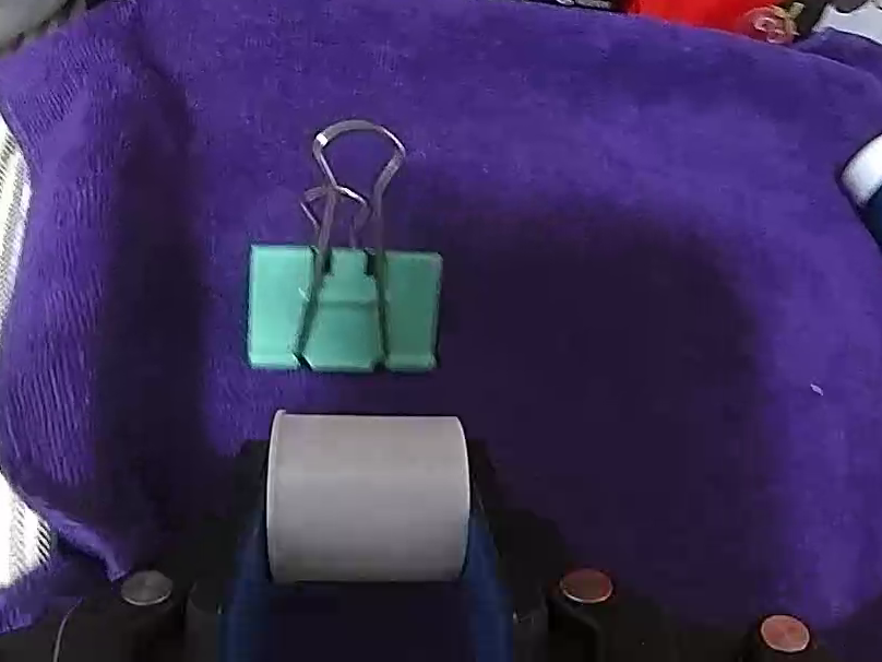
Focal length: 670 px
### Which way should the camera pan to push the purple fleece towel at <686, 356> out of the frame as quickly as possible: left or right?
left

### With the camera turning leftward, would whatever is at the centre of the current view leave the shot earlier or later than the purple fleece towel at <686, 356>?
later

